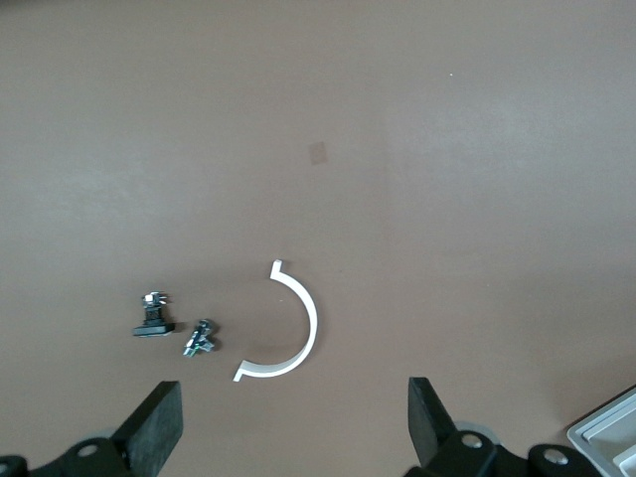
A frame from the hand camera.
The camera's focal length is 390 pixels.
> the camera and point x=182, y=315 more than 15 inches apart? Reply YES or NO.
YES
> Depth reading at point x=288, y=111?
Approx. 22 inches
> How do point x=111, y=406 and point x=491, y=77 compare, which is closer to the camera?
Point x=491, y=77
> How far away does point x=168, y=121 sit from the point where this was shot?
Approx. 22 inches
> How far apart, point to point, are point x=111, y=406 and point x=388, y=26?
Approx. 28 inches
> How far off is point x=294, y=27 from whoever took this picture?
Approx. 21 inches
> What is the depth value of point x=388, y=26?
Approx. 21 inches
